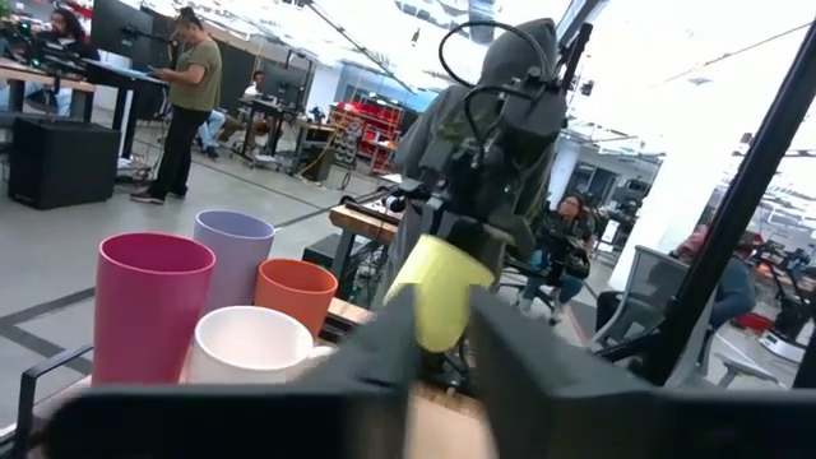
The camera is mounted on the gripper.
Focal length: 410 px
Tell me which way, left or right, the TCP should go for the orange tumbler @ 282,292.
A: left B: right
A
Along the approach axis, how far is the lavender plastic tumbler @ 242,246 ahead of the jaws?
A: 18.7 centimeters B: 26.7 centimeters C: 38.2 centimeters
B
Does the lavender plastic tumbler @ 242,246 lie left or right of the jaws?
A: left B: right
A
How much reach is still needed along the approach axis to get level with the orange tumbler @ 282,292?
A: 24.4 centimeters B: 35.4 centimeters
A
